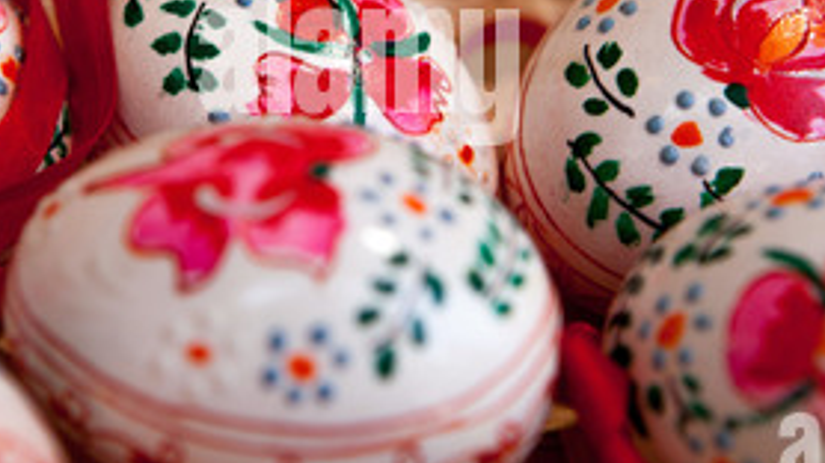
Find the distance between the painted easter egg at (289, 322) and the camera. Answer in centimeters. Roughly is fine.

20

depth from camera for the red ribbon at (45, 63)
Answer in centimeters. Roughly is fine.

25

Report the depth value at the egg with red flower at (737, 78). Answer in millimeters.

242

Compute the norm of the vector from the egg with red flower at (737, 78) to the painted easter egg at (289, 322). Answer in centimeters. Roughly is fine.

7

